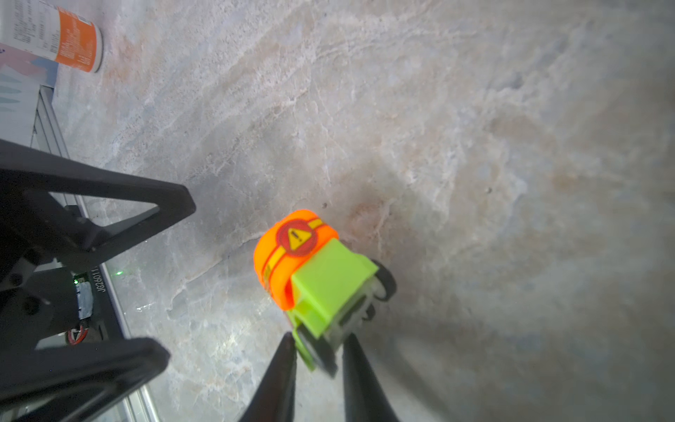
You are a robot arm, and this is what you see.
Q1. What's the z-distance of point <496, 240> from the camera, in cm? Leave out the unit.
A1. 7.6

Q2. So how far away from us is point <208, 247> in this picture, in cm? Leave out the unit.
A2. 15.5

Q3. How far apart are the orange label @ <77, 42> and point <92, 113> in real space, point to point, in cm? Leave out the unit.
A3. 6.2

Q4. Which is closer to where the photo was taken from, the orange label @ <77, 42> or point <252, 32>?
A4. point <252, 32>

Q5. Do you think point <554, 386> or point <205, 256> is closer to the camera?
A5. point <554, 386>

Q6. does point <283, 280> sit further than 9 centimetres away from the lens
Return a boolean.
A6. false

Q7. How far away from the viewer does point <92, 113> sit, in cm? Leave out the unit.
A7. 25.2

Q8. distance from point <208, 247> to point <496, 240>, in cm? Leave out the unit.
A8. 15.2

